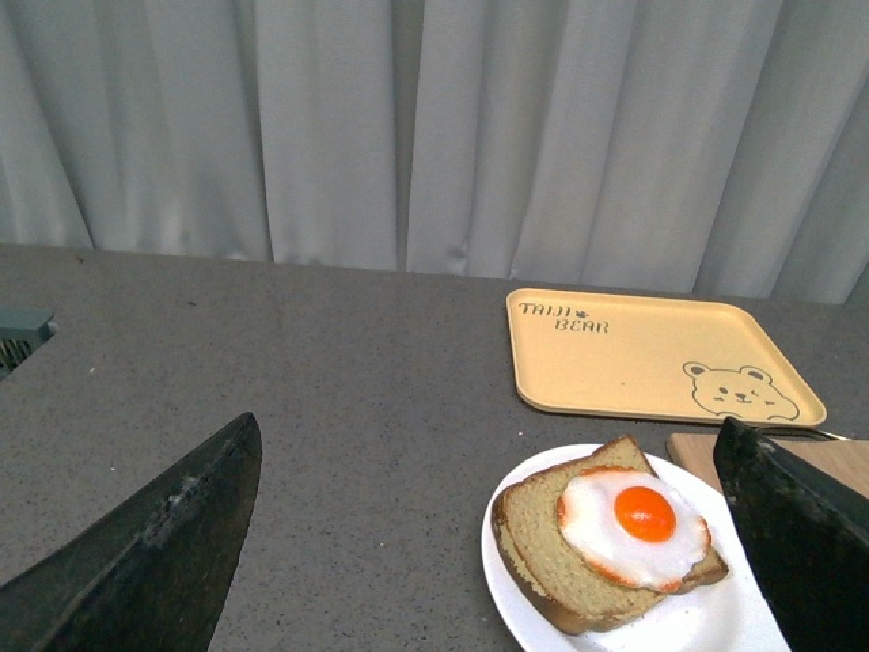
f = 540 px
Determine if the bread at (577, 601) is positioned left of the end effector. No.
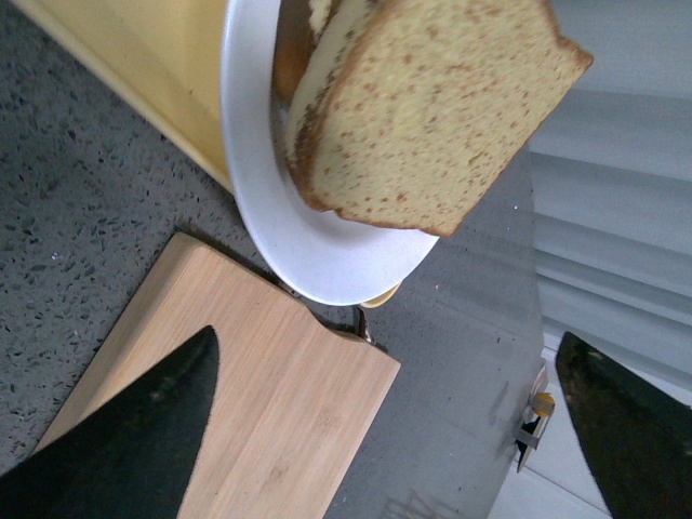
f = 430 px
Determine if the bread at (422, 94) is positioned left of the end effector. No.
